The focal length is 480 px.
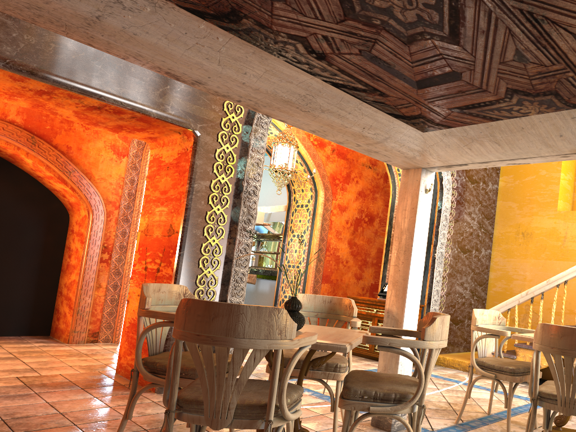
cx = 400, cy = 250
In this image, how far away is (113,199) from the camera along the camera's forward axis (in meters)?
7.33

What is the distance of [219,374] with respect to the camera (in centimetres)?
240

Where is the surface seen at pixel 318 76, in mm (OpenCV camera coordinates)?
(-543, -1065, 2940)

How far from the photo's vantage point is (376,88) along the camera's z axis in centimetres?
302

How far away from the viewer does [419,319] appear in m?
8.27

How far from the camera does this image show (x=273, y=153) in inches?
341

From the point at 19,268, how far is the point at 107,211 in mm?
1484

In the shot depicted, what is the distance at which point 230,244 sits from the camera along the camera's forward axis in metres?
5.37

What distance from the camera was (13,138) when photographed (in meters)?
6.34

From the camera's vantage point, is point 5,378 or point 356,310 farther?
point 5,378

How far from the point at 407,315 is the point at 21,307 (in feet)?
20.9

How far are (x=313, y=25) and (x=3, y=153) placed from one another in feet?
22.1

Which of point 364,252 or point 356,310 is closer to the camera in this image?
point 356,310

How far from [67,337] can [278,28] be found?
6665 mm

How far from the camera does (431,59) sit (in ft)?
8.42

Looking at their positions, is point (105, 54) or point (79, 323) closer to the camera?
point (105, 54)

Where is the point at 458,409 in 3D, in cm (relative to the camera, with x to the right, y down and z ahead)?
(66, 182, 549)

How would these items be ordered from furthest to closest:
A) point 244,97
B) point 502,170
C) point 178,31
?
point 502,170 → point 244,97 → point 178,31

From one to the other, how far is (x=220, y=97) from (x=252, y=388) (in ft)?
6.25

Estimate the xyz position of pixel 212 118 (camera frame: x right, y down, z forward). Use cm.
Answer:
(-208, -141, 515)

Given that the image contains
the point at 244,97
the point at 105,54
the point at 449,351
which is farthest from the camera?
the point at 449,351

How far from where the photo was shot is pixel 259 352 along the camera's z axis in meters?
2.42

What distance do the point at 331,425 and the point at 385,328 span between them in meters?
1.33
